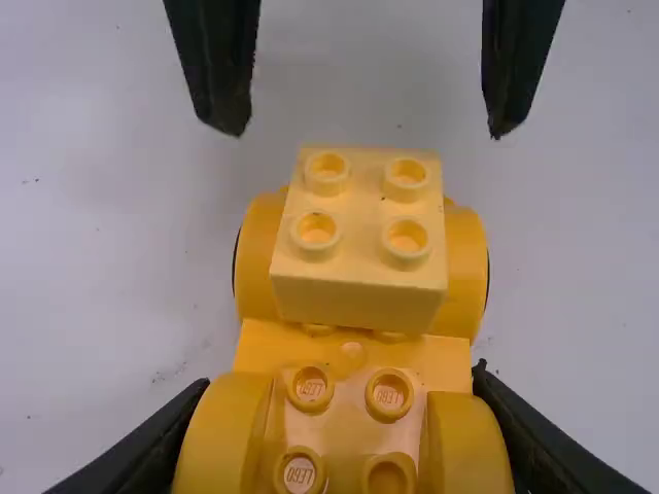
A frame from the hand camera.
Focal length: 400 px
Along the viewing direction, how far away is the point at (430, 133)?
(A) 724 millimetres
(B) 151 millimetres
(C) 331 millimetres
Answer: (B)
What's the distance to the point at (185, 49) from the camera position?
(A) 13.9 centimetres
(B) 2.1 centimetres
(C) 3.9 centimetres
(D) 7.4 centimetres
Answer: (D)
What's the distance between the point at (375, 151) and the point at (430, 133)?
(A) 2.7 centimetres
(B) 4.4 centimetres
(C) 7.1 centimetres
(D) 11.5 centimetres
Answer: (C)
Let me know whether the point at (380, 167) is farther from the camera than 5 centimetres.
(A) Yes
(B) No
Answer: (A)
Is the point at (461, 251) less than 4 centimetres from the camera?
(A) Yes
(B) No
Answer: (B)
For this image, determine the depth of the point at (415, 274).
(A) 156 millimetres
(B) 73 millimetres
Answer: (B)
